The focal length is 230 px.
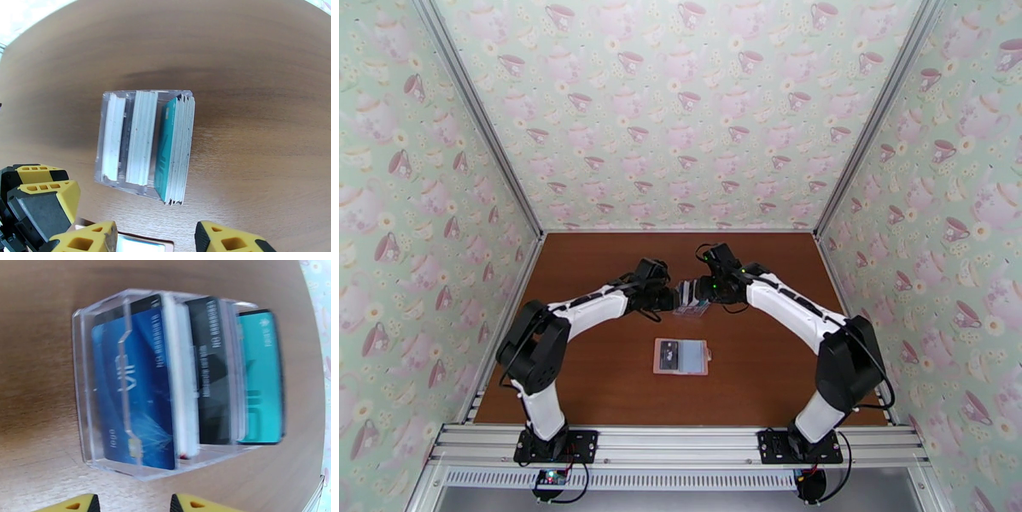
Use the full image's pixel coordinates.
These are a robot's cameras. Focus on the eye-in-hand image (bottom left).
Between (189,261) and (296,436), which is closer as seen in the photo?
(189,261)

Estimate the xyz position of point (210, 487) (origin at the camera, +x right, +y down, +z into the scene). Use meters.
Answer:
(0.045, 0.095, 0.201)

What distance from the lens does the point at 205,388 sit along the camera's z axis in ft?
0.40

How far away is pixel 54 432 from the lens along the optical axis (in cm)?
13.0

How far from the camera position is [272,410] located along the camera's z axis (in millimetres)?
136

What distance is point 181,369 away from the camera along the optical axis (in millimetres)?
112

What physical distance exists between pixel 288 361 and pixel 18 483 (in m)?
0.34

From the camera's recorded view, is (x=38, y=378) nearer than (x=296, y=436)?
Yes

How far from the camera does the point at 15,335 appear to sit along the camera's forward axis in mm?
118

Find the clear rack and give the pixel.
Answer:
(83, 377)

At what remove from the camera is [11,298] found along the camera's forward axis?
11.6 cm

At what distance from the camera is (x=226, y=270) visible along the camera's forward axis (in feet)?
0.75

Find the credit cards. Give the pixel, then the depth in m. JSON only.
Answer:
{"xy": [148, 393], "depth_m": 0.113}

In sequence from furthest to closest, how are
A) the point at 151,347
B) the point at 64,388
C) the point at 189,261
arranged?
1. the point at 189,261
2. the point at 64,388
3. the point at 151,347

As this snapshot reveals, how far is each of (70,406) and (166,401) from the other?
0.07 meters

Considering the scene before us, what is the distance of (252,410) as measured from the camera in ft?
0.46

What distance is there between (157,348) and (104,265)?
94mm

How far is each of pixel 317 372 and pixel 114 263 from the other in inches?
16.59

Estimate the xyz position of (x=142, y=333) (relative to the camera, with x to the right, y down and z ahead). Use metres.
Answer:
(-0.011, -0.026, 0.112)
